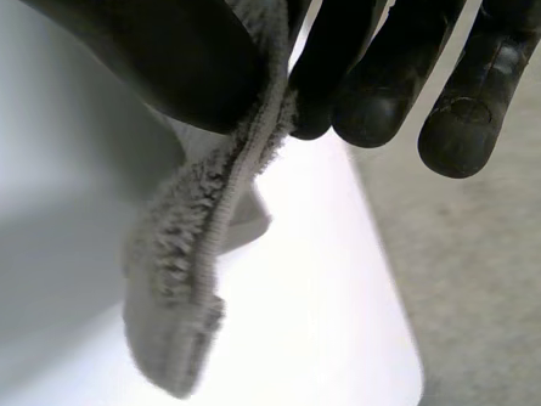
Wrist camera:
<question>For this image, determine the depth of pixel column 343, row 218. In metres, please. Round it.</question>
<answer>Estimated at 0.67 m.</answer>
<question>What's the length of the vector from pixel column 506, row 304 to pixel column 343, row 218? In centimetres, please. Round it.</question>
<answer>My estimate is 25 cm.</answer>
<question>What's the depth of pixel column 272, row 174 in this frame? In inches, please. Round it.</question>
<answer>It's 23 in away.</answer>
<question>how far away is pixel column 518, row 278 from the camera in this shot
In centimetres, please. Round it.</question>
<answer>The camera is 63 cm from pixel column 518, row 278.</answer>
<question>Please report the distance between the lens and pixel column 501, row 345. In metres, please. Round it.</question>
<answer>Approximately 0.65 m.</answer>
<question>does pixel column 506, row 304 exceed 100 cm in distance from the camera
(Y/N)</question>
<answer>N</answer>
